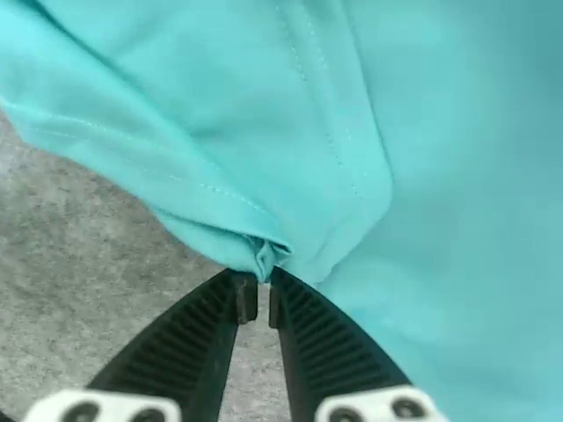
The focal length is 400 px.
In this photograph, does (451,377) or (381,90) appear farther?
(451,377)

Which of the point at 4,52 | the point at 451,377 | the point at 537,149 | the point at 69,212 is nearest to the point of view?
the point at 4,52

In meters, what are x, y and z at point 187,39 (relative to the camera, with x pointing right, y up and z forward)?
(-0.030, 0.051, 0.117)

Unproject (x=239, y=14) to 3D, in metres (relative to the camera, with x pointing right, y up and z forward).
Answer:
(-0.014, 0.057, 0.114)

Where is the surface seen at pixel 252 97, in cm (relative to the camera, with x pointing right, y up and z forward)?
(-1.2, 3.6, 12.4)

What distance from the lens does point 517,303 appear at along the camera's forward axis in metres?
0.161

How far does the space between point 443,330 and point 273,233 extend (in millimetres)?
92

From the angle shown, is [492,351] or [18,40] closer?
[18,40]

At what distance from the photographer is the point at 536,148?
131mm

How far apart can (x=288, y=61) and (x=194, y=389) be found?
0.093 meters

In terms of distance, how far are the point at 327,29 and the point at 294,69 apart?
0.015 metres

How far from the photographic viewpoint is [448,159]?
5.28 inches

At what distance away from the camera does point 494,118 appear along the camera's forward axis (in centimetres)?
12.7

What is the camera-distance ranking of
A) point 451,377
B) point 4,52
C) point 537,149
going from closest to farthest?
point 4,52
point 537,149
point 451,377

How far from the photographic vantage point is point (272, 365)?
0.199 meters

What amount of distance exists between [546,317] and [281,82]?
144mm

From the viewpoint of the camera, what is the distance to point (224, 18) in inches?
4.51

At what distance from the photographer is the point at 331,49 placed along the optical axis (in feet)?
0.397

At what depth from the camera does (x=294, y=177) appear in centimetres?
13.9

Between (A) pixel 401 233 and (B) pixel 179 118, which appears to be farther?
(A) pixel 401 233

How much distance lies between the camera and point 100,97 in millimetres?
120

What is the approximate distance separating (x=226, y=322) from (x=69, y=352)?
138 mm
